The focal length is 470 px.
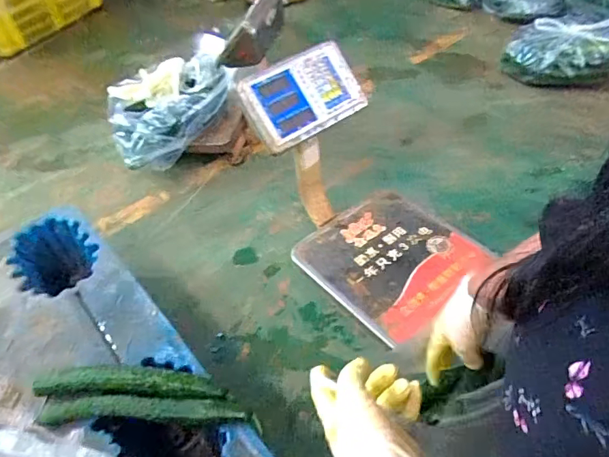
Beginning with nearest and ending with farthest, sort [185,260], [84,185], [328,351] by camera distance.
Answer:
1. [328,351]
2. [185,260]
3. [84,185]

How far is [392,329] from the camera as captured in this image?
83.1cm

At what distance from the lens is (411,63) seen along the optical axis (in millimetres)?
1776

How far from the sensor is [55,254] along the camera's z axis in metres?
1.02

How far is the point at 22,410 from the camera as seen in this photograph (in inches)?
28.70

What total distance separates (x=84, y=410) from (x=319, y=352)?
1.365ft

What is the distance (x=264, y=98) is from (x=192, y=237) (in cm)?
43.2

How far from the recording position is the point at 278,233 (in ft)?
3.86

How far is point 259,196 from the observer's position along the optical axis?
1.26 metres

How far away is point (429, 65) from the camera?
176.1 centimetres

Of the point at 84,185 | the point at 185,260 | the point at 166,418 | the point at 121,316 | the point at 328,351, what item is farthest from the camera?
the point at 84,185

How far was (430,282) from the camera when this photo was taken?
887mm

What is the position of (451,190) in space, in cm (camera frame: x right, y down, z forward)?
(39.1, -10.0, 122.3)

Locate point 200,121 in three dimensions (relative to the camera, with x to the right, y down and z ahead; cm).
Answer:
(-27.8, -28.6, 128.0)

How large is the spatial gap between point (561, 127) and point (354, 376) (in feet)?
4.51

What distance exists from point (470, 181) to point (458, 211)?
0.14 meters

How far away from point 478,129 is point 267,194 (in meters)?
0.71

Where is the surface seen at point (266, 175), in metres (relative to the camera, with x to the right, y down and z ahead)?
(-0.103, -0.147, 1.318)

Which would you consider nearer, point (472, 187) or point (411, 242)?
point (411, 242)

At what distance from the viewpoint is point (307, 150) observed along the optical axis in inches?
40.37

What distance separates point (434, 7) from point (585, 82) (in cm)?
86.4
